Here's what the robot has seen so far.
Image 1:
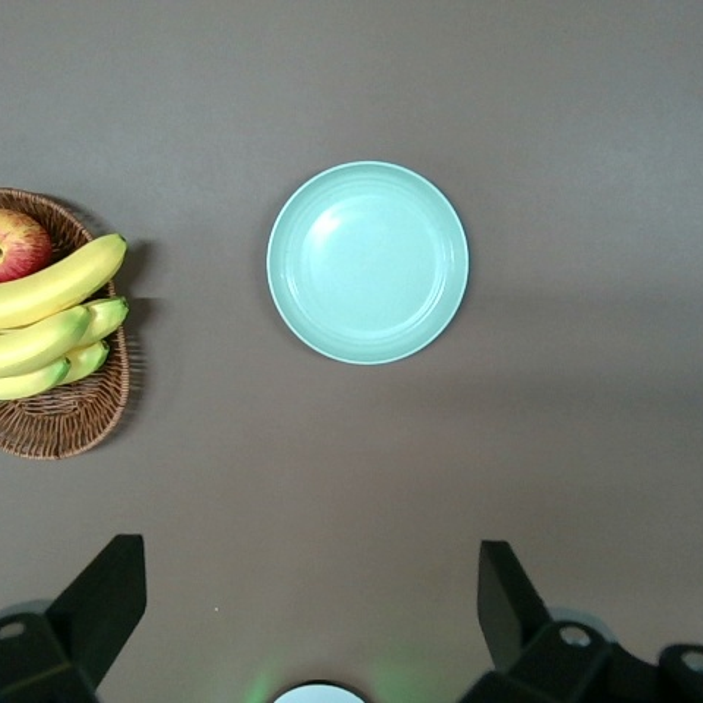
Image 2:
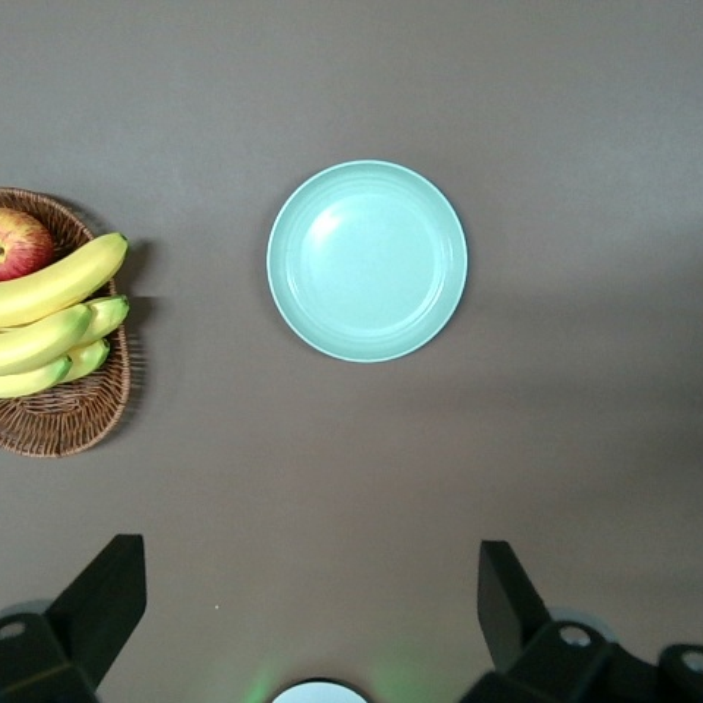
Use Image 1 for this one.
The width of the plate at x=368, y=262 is 20.1 centimeters.
